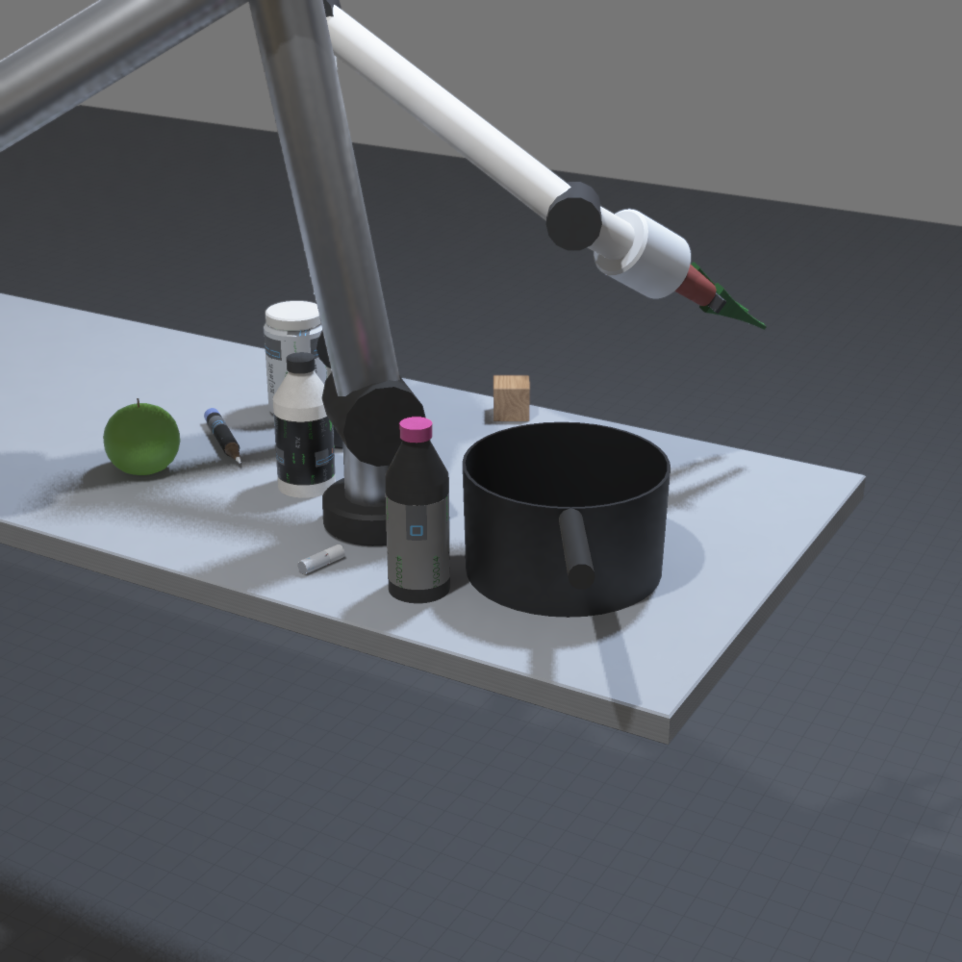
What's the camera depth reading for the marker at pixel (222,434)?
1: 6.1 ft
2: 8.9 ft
1

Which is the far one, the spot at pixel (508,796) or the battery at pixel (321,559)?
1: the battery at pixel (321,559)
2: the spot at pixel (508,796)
2

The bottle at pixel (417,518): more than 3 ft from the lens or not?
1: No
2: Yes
2

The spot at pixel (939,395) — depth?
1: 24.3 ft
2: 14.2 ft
2

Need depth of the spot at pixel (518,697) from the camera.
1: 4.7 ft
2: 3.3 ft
1

